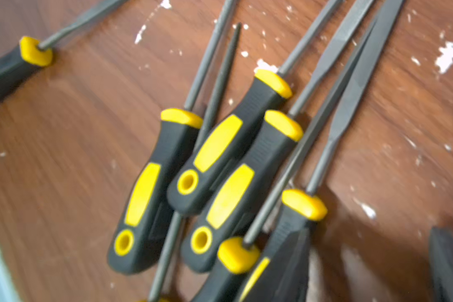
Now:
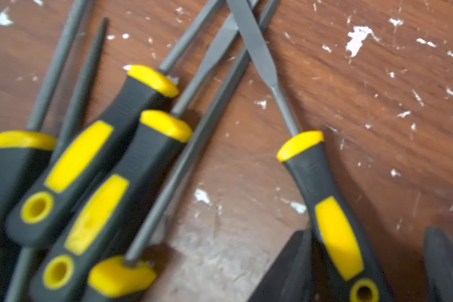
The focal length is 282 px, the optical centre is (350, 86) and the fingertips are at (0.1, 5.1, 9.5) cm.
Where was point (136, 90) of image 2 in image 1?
[261, 90]
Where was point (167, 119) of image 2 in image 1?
[284, 119]
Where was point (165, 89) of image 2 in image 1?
[282, 90]
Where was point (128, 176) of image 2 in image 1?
[254, 167]
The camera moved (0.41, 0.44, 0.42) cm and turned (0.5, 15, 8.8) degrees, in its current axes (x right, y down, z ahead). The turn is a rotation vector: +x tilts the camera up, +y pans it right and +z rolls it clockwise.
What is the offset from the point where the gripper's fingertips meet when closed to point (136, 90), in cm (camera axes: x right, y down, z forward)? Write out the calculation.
Same point in image 1: (261, 90)
Lens distortion: small, but non-square pixels can throw off triangulation
Depth by eye ≈ 10.8 cm
Right of the camera = (x − centre x) × depth ÷ focal length = (136 − 350) × 10.8 ÷ 282 = -8.2 cm
Down from the camera = (y − centre y) × depth ÷ focal length = (90 − 86) × 10.8 ÷ 282 = 0.2 cm
From the fingertips = (right, down, depth) − fingertips = (-8.2, 0.2, 10.8) − (0.1, 5.1, 9.5) = (-8.3, -4.9, 1.3) cm
Between the fingers? no
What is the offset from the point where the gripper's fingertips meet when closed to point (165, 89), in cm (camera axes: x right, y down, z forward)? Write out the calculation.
Same point in image 1: (282, 90)
Lens distortion: small, but non-square pixels can throw off triangulation
Depth by eye ≈ 11.0 cm
Right of the camera = (x − centre x) × depth ÷ focal length = (165 − 350) × 11.0 ÷ 282 = -7.2 cm
Down from the camera = (y − centre y) × depth ÷ focal length = (89 − 86) × 11.0 ÷ 282 = 0.1 cm
From the fingertips = (right, down, depth) − fingertips = (-7.2, 0.1, 11.0) − (0.1, 5.1, 9.5) = (-7.3, -5.0, 1.5) cm
Between the fingers? no
